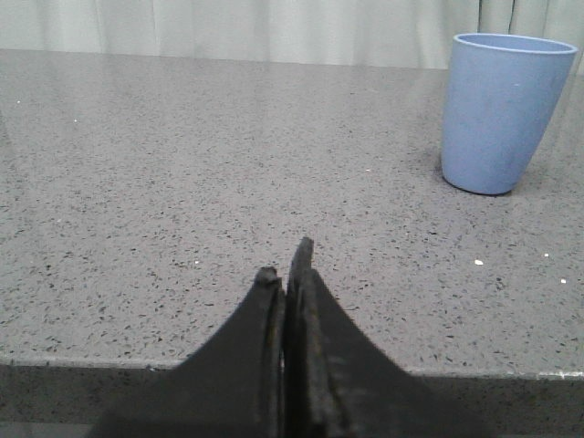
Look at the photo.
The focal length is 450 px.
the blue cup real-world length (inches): 4.7
